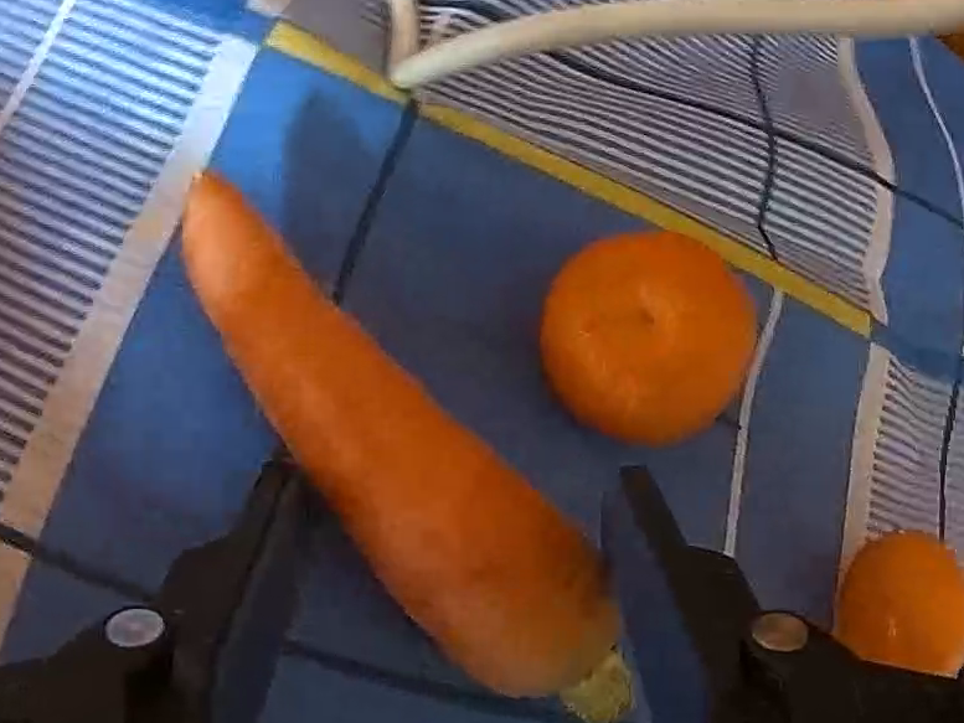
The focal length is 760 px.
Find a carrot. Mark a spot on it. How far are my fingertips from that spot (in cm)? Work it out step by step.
Where the fingertips would meet: at (452, 481), depth ≈ 13.1 cm
Carrot: at (484, 563), depth ≈ 10.4 cm
Forward = object depth - fingertip depth = 10.4 - 13.1 = -2.7 cm
Right of the fingertips ≈ 0.5 cm
Down from the fingertips ≈ 0.5 cm
Total distance = √(forward² + right² + down²) = √((-2.7)² + 0.5² + 0.5²) = 2.8 cm
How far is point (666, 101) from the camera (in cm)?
18.8
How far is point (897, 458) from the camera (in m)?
0.171
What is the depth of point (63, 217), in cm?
12.6
